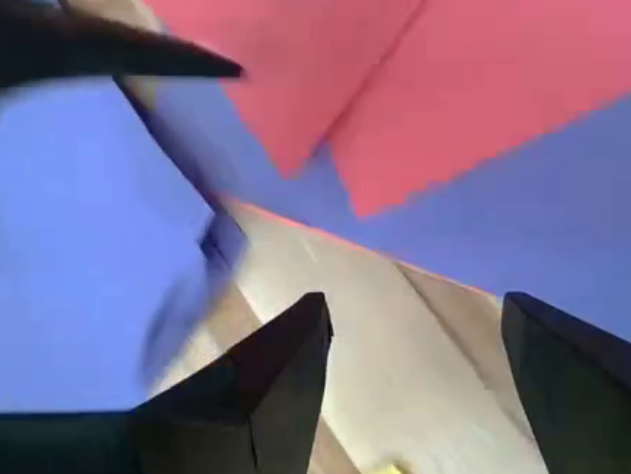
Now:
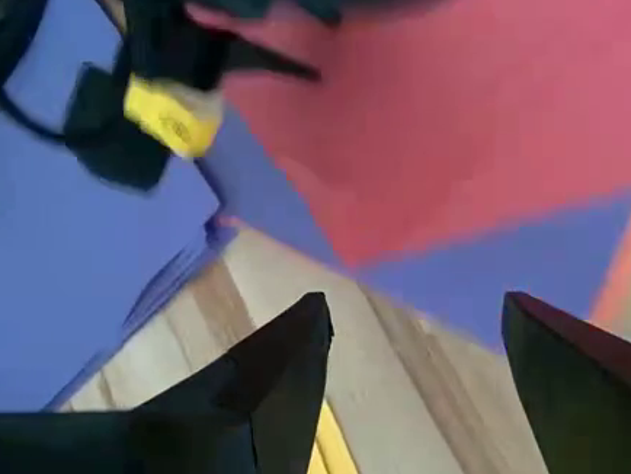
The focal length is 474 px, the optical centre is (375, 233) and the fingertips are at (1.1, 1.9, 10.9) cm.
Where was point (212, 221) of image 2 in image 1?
[211, 234]
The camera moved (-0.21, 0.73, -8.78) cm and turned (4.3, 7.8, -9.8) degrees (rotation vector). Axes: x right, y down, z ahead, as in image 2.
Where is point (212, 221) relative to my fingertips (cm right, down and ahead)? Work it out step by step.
In image 1: (211, 234)
Lens distortion: small
With the camera's turn undone = (211, 234) rotated by (-4.3, -7.8, 9.8) degrees = (134, 235)
Parallax in x = 134 − 212 = -78 px
Pixels from centre = 134 − 375 = -241 px
Depth = (focal length × move right − pixels from centre × move ahead) / parallax = (474 × (-0.21) − (-241) × (-8.78)) / (-78) = (-99.54 − 2115.98) / (-78) = -2215.52 / (-78) = 28.4 cm
Right of the camera = (x − centre x) × depth / focal length = (212 − 375) × 28.4 / 474 = -9.8 cm
Down from the camera = (y − centre y) × depth / focal length = (221 − 233) × 28.4 / 474 = -0.7 cm
From the fingertips = (right, down, depth) − fingertips = (-9.8, -0.7, 28.4) − (1.1, 1.9, 10.9) = (-10.9, -2.6, 17.5) cm
Between the fingers? no
